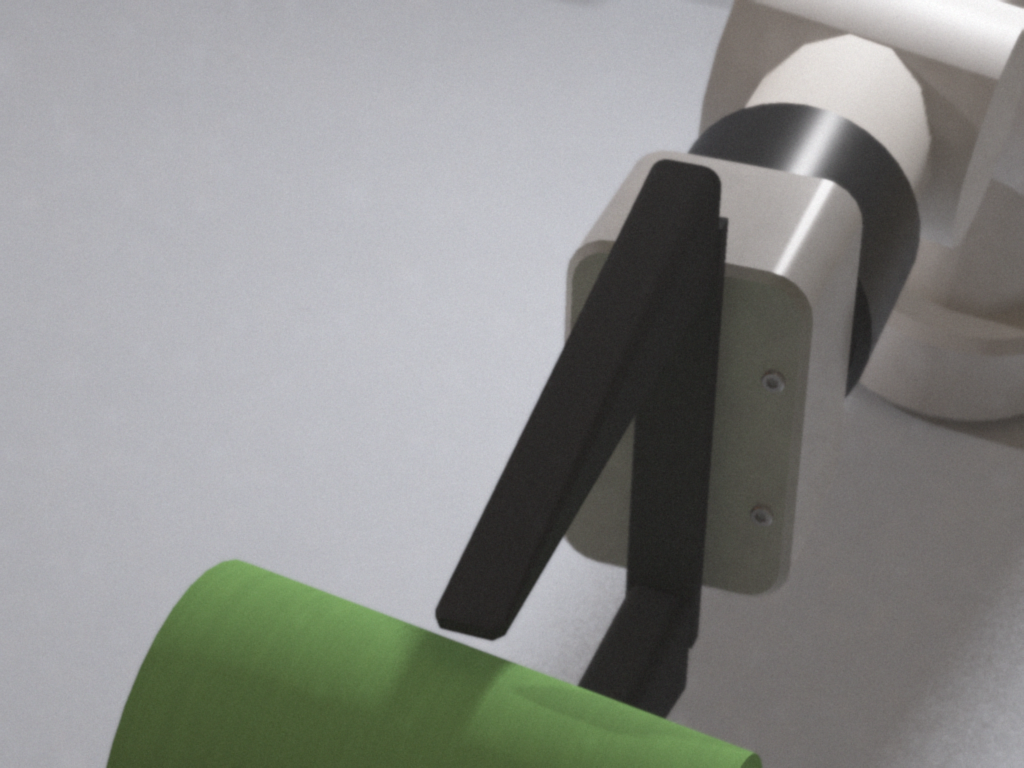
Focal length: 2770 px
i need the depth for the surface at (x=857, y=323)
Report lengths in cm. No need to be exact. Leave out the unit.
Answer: 61
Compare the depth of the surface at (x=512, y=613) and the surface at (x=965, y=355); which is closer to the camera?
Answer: surface at (x=512, y=613)
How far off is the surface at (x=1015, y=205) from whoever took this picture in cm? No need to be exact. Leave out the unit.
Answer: 90
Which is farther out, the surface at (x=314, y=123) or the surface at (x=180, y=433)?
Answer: surface at (x=314, y=123)
